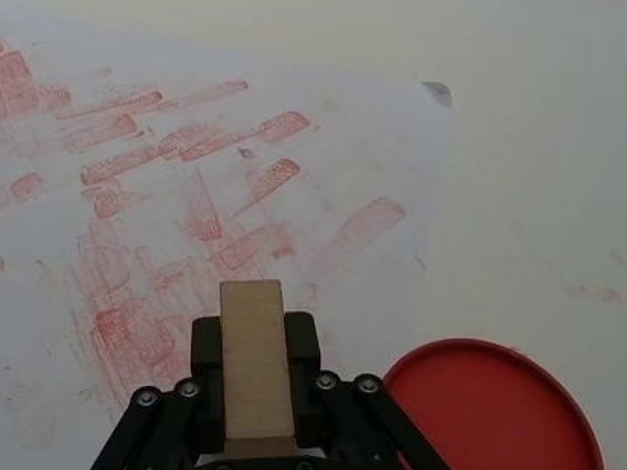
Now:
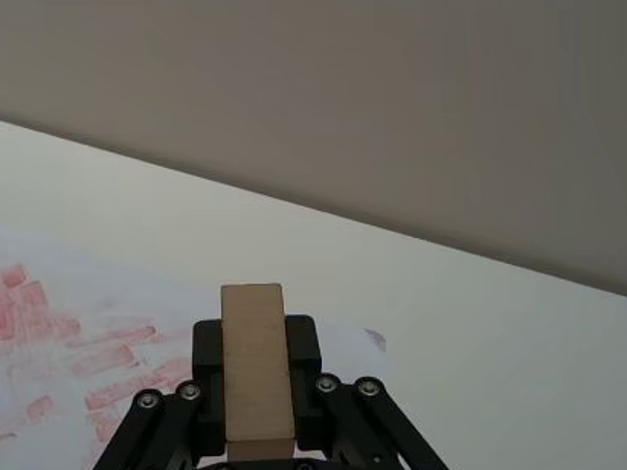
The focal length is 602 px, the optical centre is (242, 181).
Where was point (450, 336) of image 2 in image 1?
[533, 89]
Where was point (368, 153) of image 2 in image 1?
out of view
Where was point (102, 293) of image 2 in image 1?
[96, 60]
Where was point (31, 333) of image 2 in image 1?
[12, 107]
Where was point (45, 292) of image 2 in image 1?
[26, 62]
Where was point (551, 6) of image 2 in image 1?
out of view
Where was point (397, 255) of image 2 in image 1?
[462, 4]
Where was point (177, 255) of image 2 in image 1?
[187, 15]
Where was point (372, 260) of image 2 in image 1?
[431, 10]
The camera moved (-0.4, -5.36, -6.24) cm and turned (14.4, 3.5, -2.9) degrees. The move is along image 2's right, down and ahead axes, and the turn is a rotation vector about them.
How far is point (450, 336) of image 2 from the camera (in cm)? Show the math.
Same point in image 1: (533, 89)
Lens distortion: small
Corrected for the turn = (533, 89) rotated by (-14.4, -3.5, 2.9) degrees = (488, 255)
Parallax in y = 255 - 336 = -81 px
Pixels from centre = 255 - 181 = 74 px
Depth = (focal length × move down - pixels from centre × move ahead) / parallax = (602 × (-5.36) - 74 × (-6.24)) / (-81) = (-3226.72 - (-461.76)) / (-81) = -2764.96 / (-81) = 34.1 cm
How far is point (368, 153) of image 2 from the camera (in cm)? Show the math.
Same point in image 1: out of view, so can't triangulate
Depth by eye ≈ 41.7 cm
